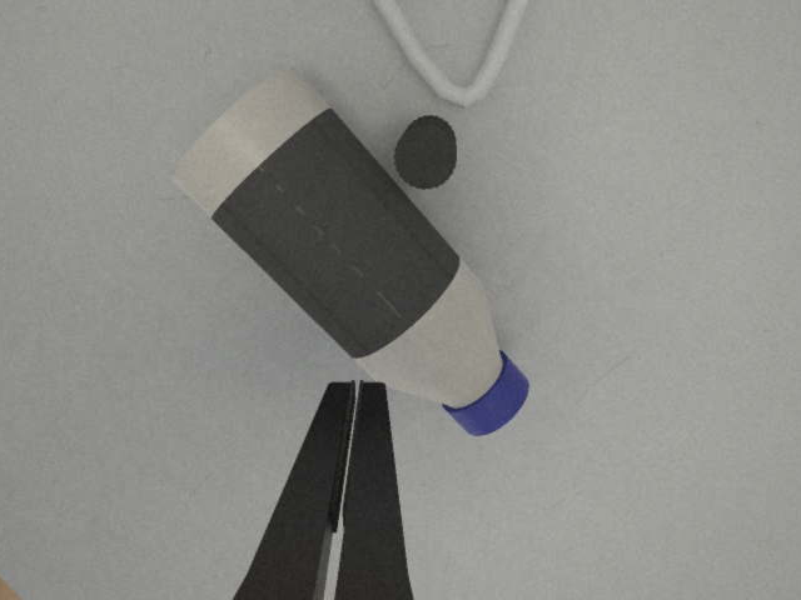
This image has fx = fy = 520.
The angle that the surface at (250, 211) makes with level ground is 12°.
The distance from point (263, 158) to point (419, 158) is 4.4 cm.
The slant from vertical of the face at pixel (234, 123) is 70°.
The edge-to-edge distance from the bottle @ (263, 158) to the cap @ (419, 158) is 0.4 cm.
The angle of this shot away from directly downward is 25°.
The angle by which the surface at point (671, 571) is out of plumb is 90°.
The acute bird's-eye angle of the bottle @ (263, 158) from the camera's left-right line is 49°.
